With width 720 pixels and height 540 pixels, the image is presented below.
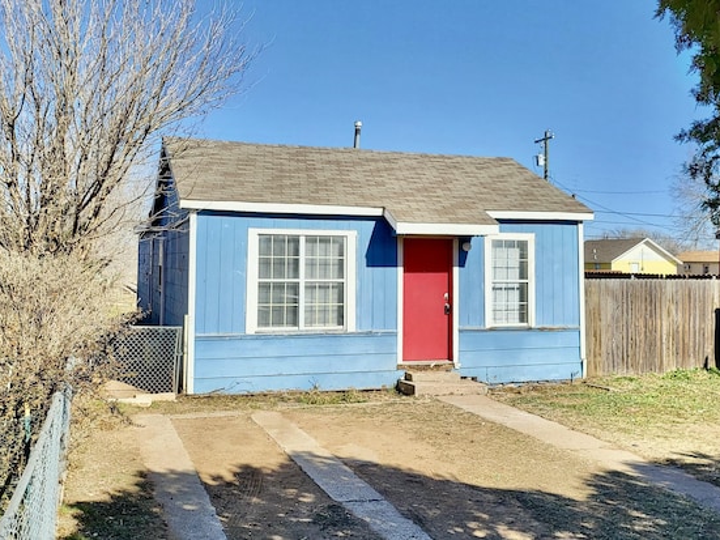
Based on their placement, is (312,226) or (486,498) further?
(312,226)

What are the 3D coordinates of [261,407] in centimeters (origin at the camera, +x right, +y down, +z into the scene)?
(-145, 203, 880)

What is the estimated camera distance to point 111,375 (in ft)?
21.2

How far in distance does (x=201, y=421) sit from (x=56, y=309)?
3.20 metres

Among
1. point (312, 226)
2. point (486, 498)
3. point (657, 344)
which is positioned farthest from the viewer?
point (657, 344)

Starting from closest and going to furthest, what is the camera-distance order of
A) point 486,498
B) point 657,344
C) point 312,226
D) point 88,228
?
point 486,498 < point 88,228 < point 312,226 < point 657,344

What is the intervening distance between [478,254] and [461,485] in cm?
577

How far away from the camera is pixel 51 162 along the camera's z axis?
7.70 metres

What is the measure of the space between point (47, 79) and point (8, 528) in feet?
24.1

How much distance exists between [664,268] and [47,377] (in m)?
54.9

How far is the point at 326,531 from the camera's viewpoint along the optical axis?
14.5 ft

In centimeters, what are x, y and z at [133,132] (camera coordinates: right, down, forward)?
(-317, -192, 831)

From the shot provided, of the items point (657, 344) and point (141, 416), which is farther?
point (657, 344)

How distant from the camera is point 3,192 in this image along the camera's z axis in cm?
757

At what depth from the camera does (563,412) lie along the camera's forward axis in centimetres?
871

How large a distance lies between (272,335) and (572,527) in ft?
19.4

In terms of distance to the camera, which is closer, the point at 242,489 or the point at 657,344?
the point at 242,489

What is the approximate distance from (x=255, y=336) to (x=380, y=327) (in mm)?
2131

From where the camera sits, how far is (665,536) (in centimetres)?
439

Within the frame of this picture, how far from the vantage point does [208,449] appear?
663 cm

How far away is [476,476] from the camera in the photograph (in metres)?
5.81

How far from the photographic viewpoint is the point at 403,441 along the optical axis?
7096 millimetres

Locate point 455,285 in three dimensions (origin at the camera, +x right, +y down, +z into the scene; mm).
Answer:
(1670, 274, 10474)
